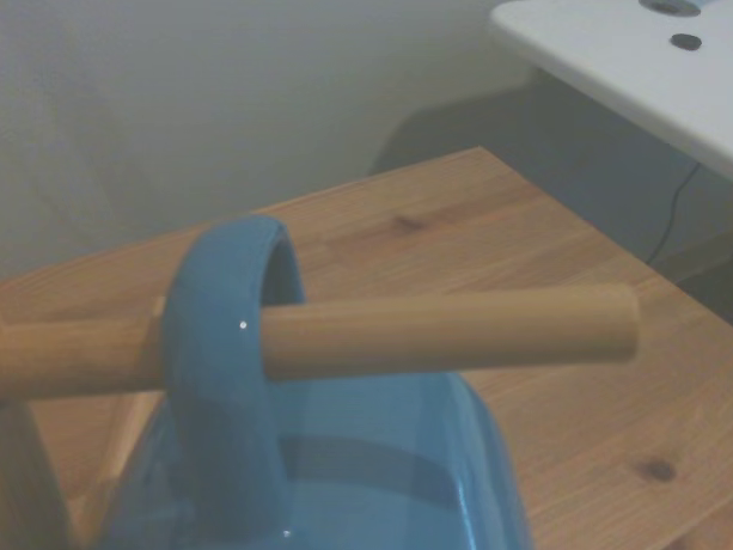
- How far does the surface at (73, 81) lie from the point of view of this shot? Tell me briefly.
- 69.6 centimeters.
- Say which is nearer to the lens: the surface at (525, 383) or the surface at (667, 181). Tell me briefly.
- The surface at (525, 383).
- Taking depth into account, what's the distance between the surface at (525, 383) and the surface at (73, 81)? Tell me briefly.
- roughly 52.6 centimeters
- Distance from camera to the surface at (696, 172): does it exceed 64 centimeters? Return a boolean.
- True
